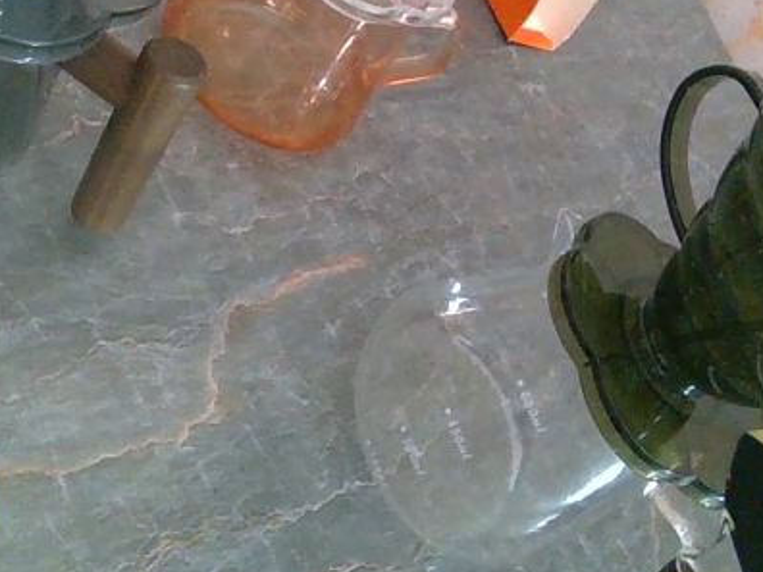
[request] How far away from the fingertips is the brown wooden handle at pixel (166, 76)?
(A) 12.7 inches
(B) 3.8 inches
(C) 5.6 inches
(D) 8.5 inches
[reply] (C) 5.6 inches
